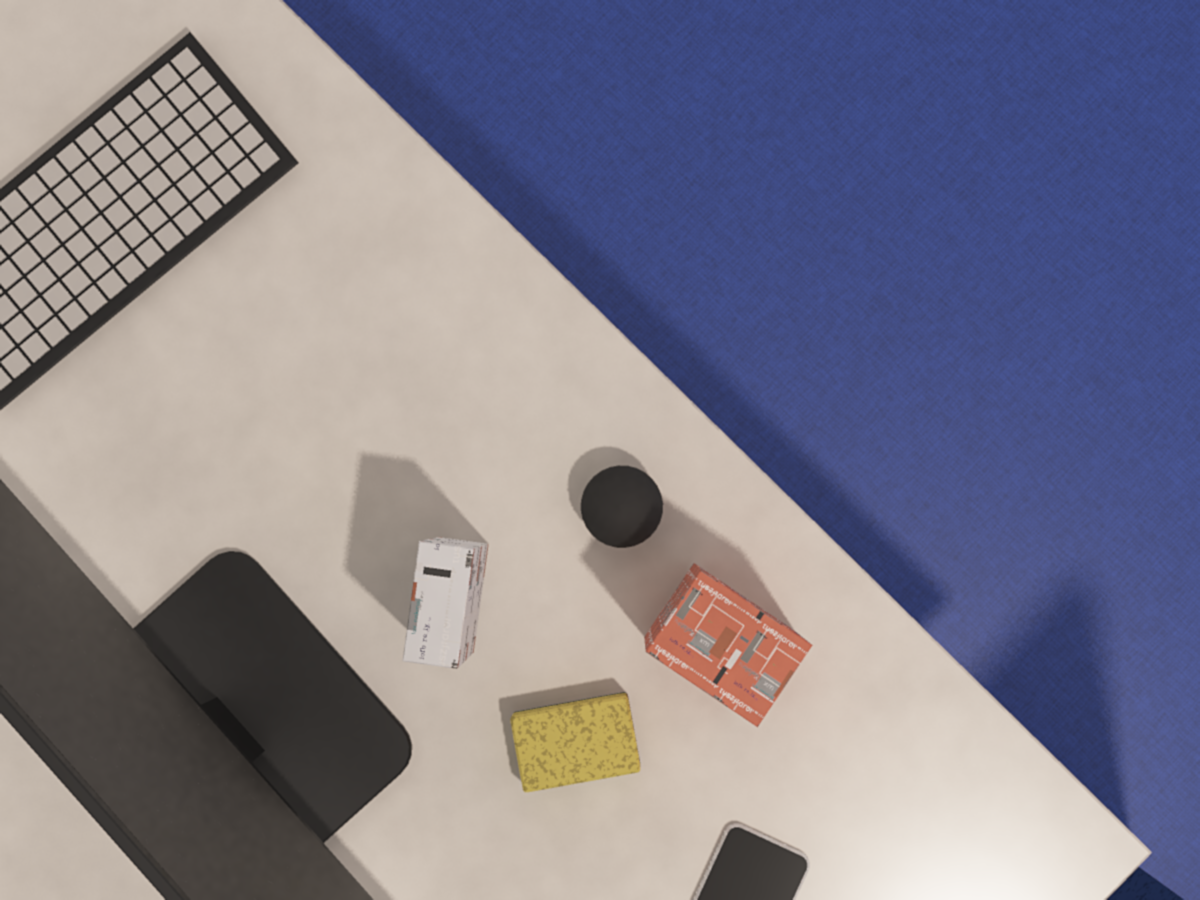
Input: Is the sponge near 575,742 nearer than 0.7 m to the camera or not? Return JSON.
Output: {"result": false}
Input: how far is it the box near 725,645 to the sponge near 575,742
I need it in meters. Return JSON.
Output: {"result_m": 0.19}
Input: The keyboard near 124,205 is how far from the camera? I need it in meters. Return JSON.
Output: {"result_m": 1.71}
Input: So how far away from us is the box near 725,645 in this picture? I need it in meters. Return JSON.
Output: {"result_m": 1.54}
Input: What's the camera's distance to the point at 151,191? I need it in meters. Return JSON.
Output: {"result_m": 1.71}
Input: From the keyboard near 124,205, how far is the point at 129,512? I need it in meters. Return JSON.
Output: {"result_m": 0.24}
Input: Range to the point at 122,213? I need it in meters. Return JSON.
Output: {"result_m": 1.71}
